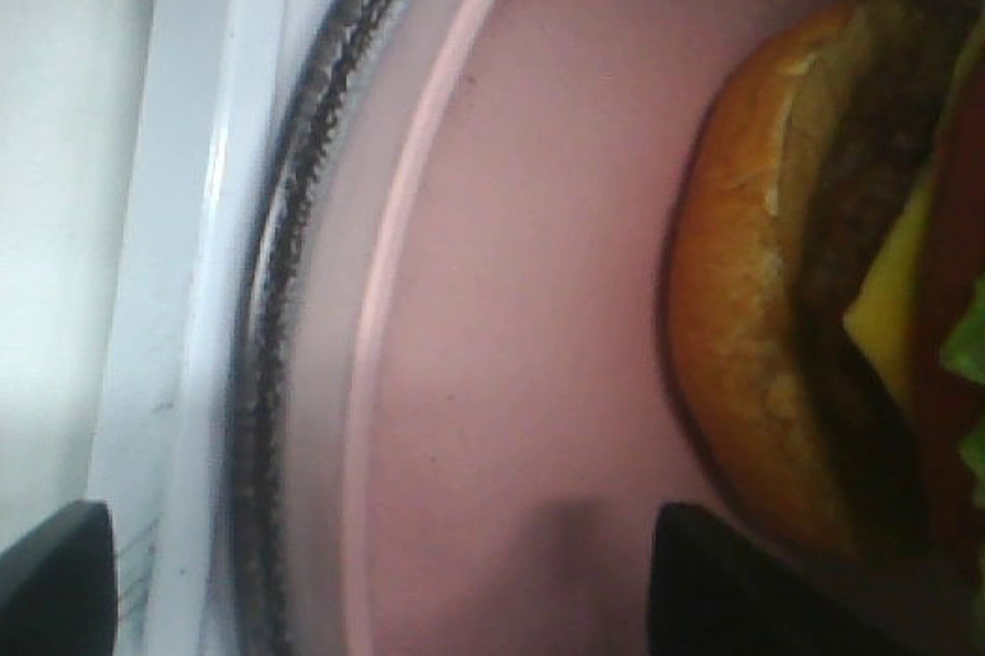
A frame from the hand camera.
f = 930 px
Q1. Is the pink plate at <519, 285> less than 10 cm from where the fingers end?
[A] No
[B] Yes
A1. [B]

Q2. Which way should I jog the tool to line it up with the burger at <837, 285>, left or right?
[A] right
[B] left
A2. [A]

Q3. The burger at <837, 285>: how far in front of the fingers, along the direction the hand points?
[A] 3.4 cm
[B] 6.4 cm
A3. [A]

